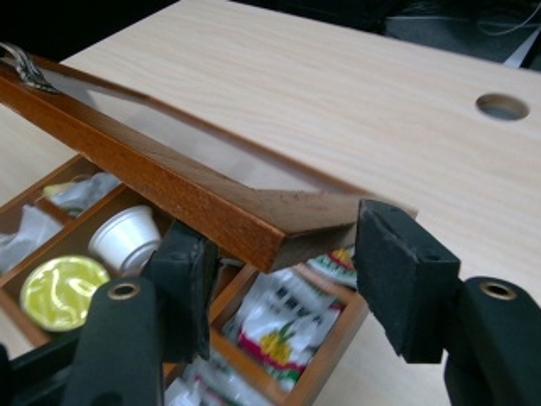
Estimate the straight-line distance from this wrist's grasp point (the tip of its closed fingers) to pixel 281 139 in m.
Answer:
0.278

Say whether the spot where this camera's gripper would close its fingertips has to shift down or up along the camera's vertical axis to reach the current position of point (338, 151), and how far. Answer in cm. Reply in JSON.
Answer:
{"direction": "up", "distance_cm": 5.7}

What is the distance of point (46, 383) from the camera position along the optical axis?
0.060m

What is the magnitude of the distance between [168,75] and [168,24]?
6.41 inches

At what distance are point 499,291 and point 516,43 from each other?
1988mm

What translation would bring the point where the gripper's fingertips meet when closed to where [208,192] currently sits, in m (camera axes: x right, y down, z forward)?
(-0.017, -0.009, -0.035)

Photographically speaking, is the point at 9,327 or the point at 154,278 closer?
the point at 154,278

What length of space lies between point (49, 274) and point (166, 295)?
215mm

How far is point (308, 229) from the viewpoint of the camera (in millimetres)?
80

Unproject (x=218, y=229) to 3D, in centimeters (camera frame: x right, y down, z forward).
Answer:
(-1.1, 0.6, 7.7)

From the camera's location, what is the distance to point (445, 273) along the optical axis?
0.232 ft

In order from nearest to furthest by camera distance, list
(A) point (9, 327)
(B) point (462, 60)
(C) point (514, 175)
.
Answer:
(A) point (9, 327)
(C) point (514, 175)
(B) point (462, 60)

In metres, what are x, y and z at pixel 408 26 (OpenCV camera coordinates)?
(0.666, -0.858, 1.802)

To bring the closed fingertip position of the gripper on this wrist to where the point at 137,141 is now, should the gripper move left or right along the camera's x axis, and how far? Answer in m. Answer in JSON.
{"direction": "left", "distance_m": 0.041}

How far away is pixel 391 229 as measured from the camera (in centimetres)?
8.3

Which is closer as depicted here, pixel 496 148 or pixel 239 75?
pixel 496 148

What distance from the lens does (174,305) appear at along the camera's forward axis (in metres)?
0.071

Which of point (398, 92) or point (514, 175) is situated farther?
point (398, 92)

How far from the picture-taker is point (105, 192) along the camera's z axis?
0.932ft

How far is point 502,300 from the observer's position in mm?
65

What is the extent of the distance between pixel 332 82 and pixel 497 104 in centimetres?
18.1

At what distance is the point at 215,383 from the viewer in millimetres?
193

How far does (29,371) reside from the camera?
59mm

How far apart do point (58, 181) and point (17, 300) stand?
0.340ft

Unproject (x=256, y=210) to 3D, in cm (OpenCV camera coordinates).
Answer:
(-0.3, 0.2, 7.7)

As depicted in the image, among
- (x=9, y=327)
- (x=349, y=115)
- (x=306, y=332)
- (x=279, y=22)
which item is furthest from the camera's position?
(x=279, y=22)

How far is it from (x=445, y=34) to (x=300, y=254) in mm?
1995
